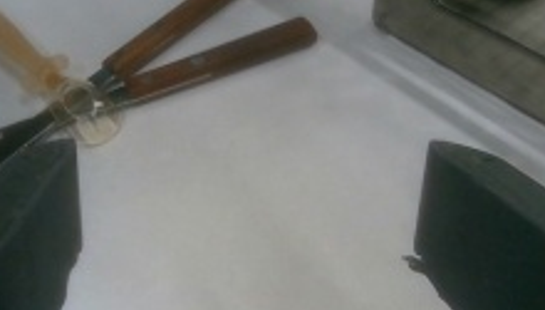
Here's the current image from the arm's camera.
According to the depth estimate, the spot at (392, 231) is 21.0 cm from the camera.
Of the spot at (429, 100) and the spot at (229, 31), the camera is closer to the spot at (429, 100).
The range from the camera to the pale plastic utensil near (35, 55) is 27.1 cm.
